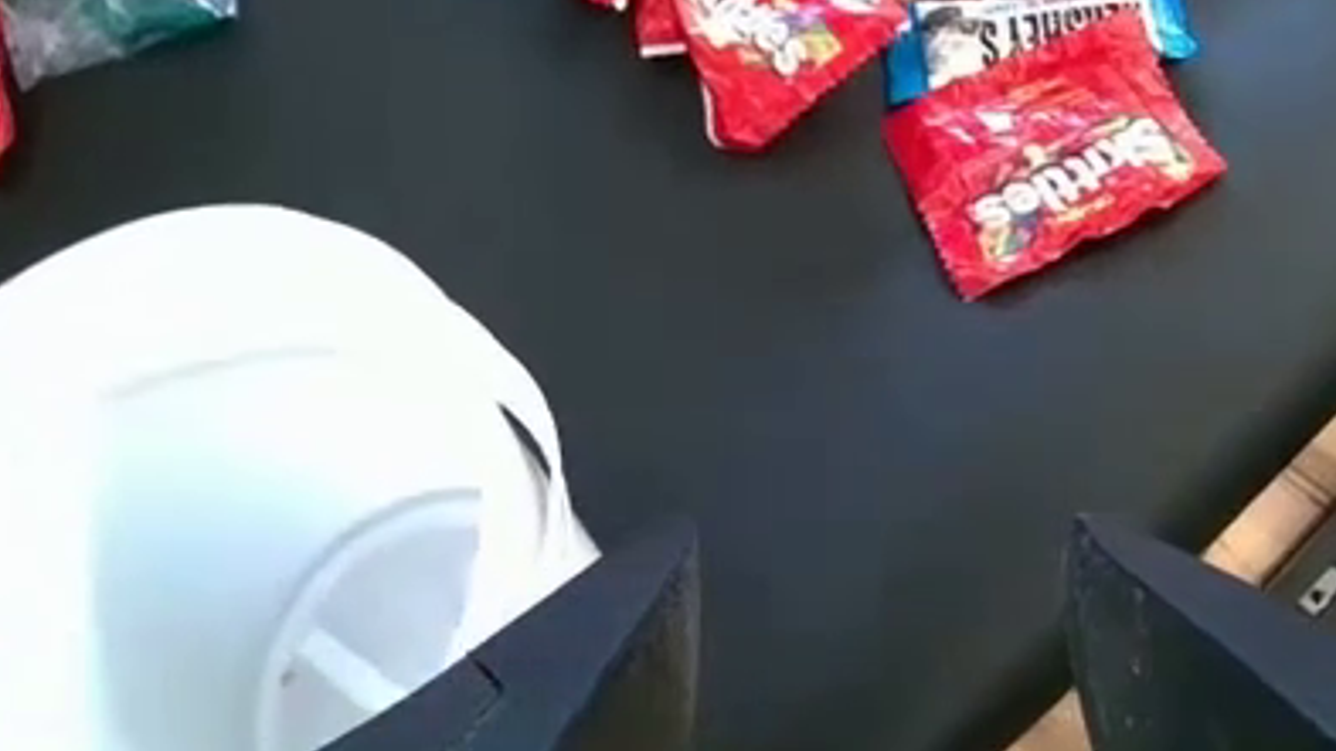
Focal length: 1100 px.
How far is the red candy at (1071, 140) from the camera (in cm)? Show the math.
True size: about 8.1 cm
Opposite edges: (921, 210), (1171, 94)
Size in the image = sqrt((1171 - 921)^2 + (210 - 94)^2) = 276 px
Depth = focal length * true size / size in the image = 1100 * 8.1 / 276 = 32.3 cm
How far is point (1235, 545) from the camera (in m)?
0.31
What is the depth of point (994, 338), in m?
0.31
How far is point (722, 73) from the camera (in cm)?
33.1
